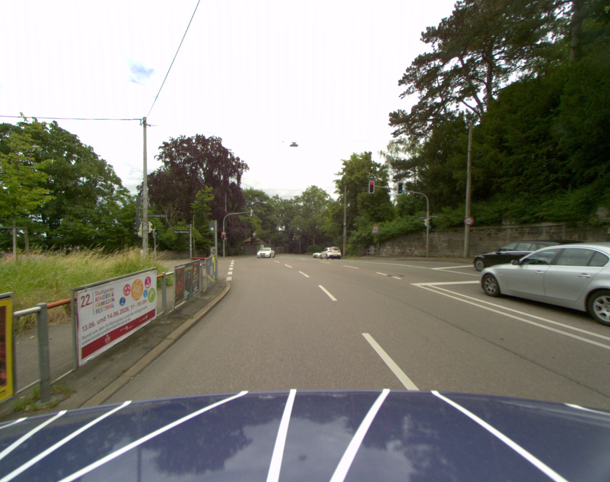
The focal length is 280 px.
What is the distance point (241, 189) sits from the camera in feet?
146

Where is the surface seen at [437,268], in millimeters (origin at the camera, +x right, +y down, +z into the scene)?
(8124, 1692, 17277)

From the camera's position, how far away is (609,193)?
1235cm

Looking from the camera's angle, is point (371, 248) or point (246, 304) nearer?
point (246, 304)

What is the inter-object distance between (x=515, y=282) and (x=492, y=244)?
604 inches

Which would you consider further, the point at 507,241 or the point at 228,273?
the point at 507,241

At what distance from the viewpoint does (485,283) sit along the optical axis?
7.96 metres

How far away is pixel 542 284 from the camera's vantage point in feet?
20.0

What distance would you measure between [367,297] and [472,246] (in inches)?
646

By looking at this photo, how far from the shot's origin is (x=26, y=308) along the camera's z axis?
465 cm

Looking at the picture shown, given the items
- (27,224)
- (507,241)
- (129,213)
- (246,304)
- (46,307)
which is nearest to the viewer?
(46,307)

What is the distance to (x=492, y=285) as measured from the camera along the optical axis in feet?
25.3

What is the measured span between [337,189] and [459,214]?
27985 mm

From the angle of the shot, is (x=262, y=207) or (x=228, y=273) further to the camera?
(x=262, y=207)

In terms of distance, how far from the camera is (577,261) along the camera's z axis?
5.90 metres

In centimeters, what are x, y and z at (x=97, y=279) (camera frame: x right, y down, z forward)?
(-622, 116, 796)

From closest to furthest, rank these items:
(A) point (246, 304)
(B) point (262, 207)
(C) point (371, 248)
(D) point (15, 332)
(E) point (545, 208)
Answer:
(D) point (15, 332), (A) point (246, 304), (E) point (545, 208), (C) point (371, 248), (B) point (262, 207)

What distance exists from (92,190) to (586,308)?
34.3 m

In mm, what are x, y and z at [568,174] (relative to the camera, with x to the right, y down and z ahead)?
(14459, -3633, 15962)

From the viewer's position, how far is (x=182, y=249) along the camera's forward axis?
1219 inches

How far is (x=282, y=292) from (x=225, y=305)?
8.33 feet

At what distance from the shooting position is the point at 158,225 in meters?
28.5

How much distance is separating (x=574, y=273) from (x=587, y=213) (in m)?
11.3
